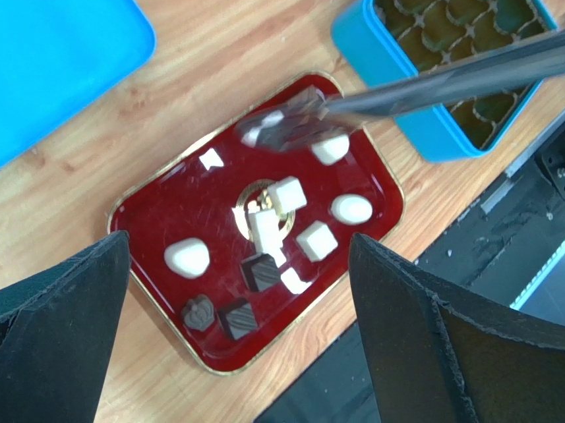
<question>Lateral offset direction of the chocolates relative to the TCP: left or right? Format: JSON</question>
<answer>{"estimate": "right"}</answer>
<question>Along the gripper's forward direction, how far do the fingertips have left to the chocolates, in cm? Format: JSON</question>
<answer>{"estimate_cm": 12.2}</answer>
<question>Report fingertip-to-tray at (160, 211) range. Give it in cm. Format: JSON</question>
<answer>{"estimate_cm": 20.1}</answer>
